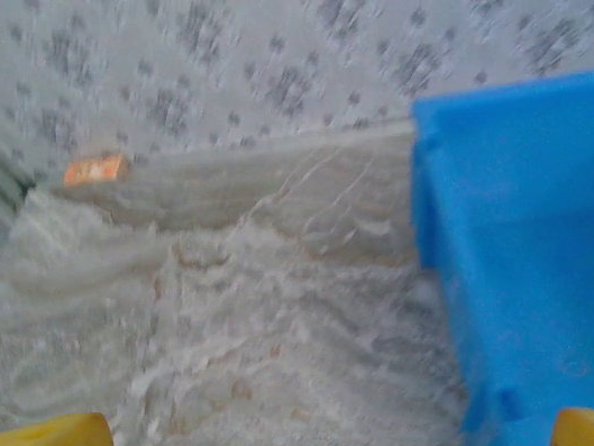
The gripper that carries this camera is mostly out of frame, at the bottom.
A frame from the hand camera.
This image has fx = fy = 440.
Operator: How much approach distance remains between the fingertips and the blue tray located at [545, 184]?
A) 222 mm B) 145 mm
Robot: A) 222 mm
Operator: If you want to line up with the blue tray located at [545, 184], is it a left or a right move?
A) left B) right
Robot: B) right
